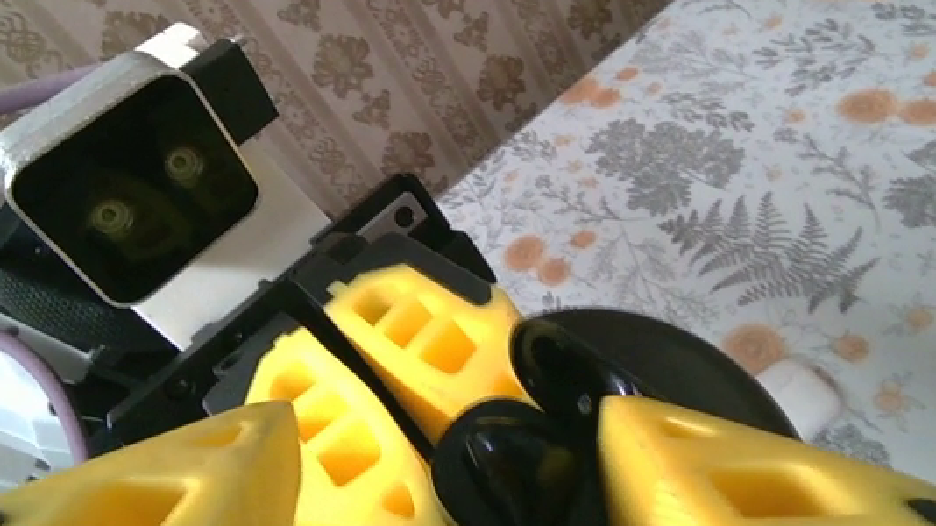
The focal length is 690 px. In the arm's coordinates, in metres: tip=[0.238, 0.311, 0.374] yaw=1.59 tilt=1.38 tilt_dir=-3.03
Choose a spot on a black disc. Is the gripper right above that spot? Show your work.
Black disc: pixel (666, 355)
Spot straight below the gripper: (472, 453)
Error right in the image ≈ 0.030 m
Error up in the image ≈ 0.003 m
Image right, in the arm's axes = (cos(yaw), sin(yaw)) = (cos(1.59), sin(1.59)) = (-0.019, 1.000)
Image up, in the arm's axes = (-sin(yaw), cos(yaw)) = (-1.000, -0.019)
Move = error right * image right + error up * image up = 0.030 * (-0.019, 1.000) + 0.003 * (-1.000, -0.019) = (-0.004, 0.030) m
Target = tip + move = (0.238, 0.311) + (-0.004, 0.030) = (0.234, 0.341) m
Distance to move = sqrt((-0.004)^2 + 0.030^2) = 0.030 m
Lined up (within 0.02 m)? 0.030 >= 0.02, so no
